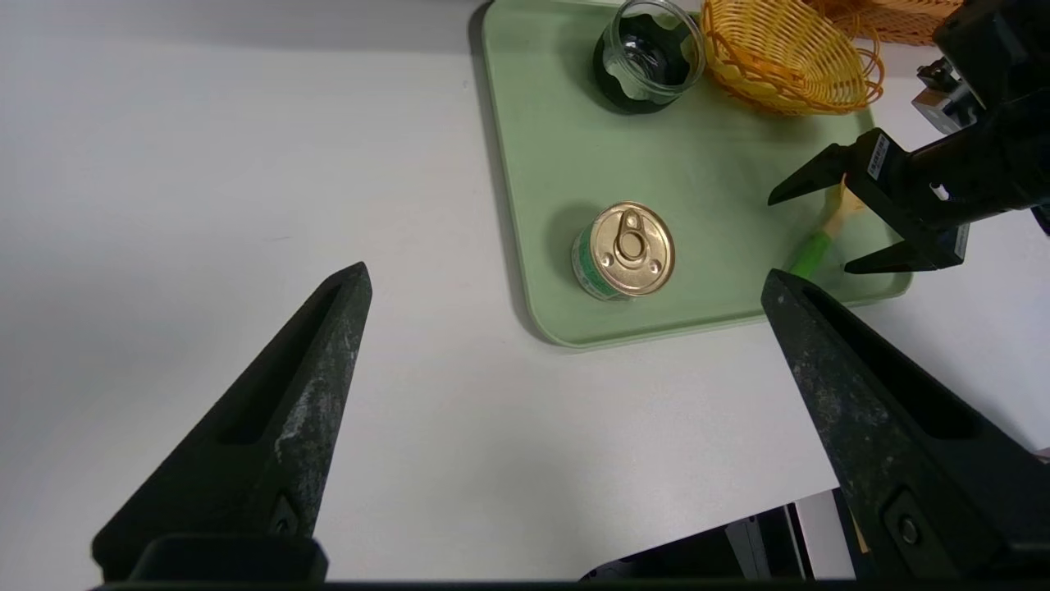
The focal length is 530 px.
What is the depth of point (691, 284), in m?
0.409
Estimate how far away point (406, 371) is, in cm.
33.0
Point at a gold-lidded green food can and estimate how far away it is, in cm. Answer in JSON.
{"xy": [625, 245], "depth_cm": 35.7}
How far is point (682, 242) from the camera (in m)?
0.413
